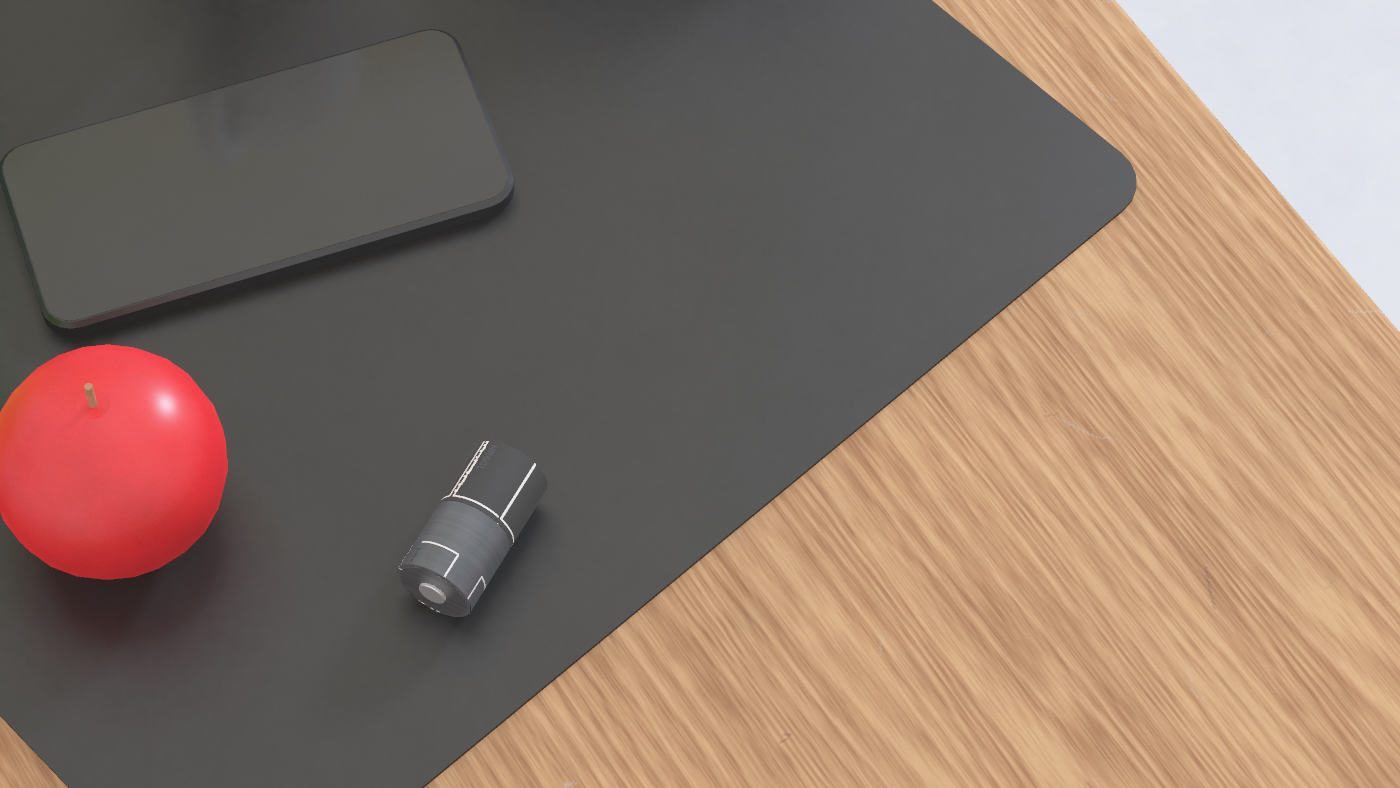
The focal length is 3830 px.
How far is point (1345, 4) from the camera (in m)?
2.49
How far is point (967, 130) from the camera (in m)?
1.28
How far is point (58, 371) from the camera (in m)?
1.16
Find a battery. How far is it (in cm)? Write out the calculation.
Pixel: (472, 529)
Endpoints: (424, 604), (521, 453)
Apparent size = sqrt((521 - 424)**2 + (604 - 453)**2) = 179 px
Real size ~ 5.5 cm
Distance = focal length * real size / apparent size = 3830 * 5.5 / 179 = 117.7 cm
